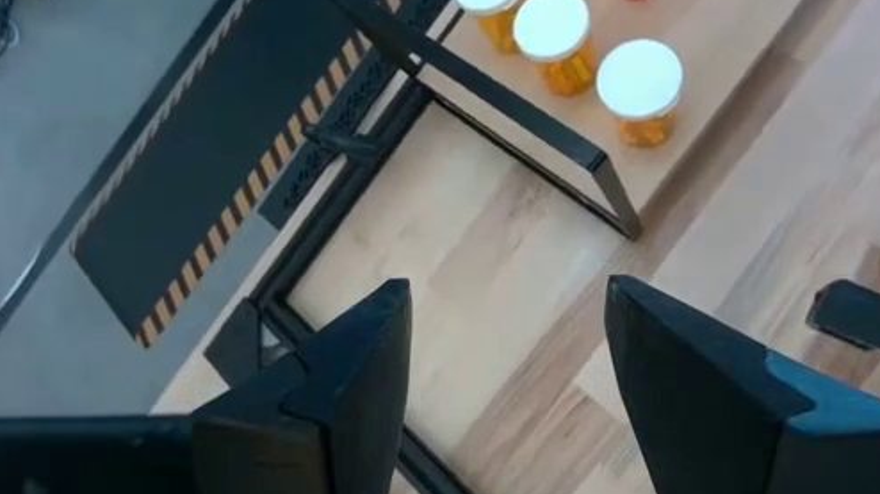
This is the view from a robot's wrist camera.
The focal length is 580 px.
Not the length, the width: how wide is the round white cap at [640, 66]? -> 0.045 m
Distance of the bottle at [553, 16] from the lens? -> 0.341 m
